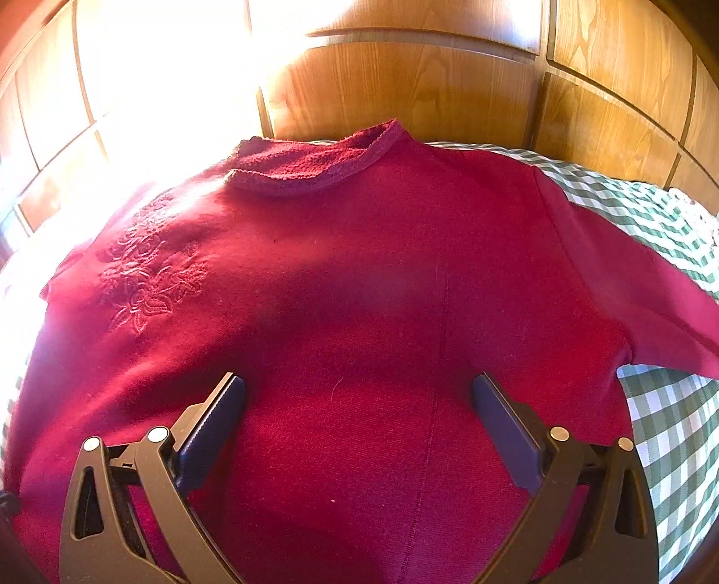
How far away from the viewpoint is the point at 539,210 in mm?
157

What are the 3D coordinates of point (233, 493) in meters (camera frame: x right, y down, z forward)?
(-0.046, 0.070, 0.076)

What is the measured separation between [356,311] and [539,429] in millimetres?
88

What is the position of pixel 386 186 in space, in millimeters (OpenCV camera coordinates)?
(17, -75, 170)

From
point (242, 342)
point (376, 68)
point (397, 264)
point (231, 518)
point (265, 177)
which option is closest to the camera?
point (231, 518)

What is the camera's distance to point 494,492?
74mm

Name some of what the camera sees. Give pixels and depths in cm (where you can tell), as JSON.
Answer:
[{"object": "dark red sweater", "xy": [360, 288], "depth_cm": 12.9}, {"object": "wooden panelled headboard", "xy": [405, 90], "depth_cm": 28.2}, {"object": "green-checked sheet", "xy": [674, 431]}]

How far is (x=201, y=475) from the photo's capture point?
0.209ft

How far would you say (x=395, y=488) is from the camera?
0.258ft

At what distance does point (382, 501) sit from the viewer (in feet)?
0.250

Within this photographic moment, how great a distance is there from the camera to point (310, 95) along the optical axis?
0.296 metres

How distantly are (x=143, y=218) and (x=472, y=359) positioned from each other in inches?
10.15

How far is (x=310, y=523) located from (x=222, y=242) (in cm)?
15.1

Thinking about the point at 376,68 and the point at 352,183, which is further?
the point at 376,68

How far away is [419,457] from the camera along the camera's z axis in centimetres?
8.6

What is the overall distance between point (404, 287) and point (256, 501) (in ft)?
0.362

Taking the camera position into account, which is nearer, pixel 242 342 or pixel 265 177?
pixel 242 342

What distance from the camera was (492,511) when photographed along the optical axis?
69 millimetres
